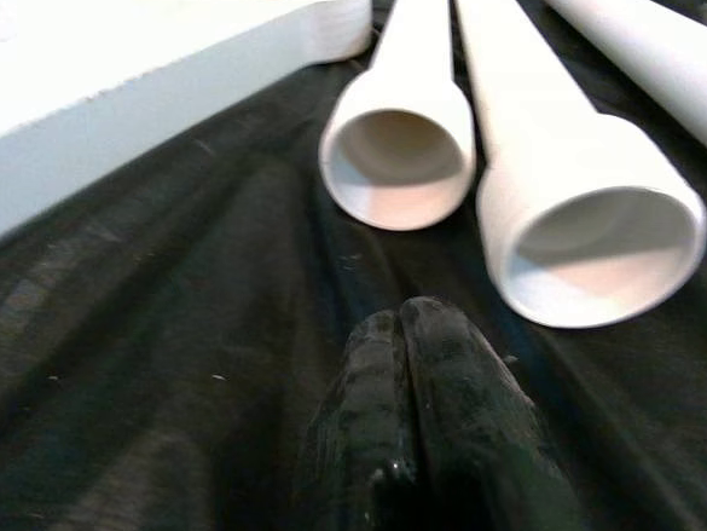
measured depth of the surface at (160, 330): 14.1 centimeters
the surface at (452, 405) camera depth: 6.1 centimeters
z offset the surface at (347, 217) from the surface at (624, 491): 6.9 centimeters
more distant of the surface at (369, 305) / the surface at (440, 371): The surface at (369, 305)
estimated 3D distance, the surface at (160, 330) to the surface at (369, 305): 6.1 centimeters
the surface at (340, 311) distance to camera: 14.5 centimeters
